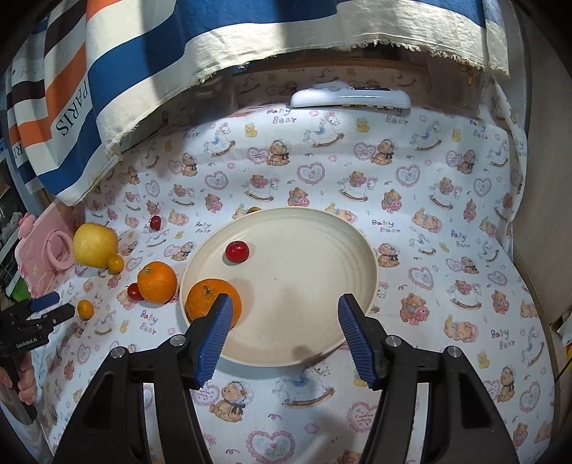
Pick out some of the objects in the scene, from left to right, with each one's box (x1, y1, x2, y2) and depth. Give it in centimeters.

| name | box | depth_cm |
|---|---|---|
| orange fruit | [108, 254, 124, 275] | 26.2 |
| red cherry | [127, 283, 144, 301] | 21.7 |
| orange fruit | [137, 261, 177, 304] | 20.3 |
| red cherry | [149, 215, 161, 231] | 32.8 |
| beige round plate | [180, 207, 378, 367] | 23.3 |
| orange fruit | [184, 278, 242, 327] | 16.9 |
| red cherry | [225, 241, 250, 263] | 23.7 |
| white plastic device | [290, 81, 411, 109] | 19.7 |

